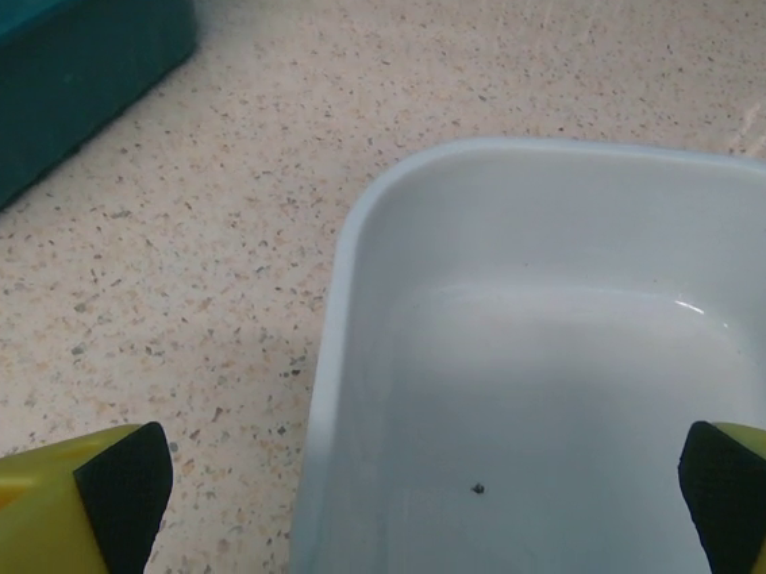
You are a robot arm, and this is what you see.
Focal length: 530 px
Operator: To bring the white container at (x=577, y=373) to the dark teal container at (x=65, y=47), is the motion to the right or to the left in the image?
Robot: left
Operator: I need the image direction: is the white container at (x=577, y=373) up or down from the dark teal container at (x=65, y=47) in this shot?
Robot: down
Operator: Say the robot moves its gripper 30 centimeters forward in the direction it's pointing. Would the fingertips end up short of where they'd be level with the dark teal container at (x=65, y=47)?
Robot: no
